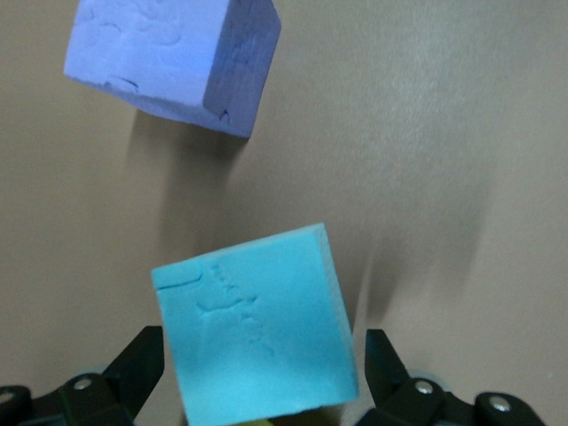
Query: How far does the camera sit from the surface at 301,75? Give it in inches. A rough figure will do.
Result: Roughly 7 inches
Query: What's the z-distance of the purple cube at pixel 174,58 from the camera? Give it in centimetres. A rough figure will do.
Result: Roughly 12 centimetres
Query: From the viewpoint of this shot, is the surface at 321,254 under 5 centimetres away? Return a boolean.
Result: False
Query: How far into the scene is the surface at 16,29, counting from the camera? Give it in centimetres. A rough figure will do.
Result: Roughly 20 centimetres
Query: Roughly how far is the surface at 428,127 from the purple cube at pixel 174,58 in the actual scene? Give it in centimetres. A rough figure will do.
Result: Roughly 11 centimetres
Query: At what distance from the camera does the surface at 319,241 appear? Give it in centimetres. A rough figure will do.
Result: Roughly 11 centimetres
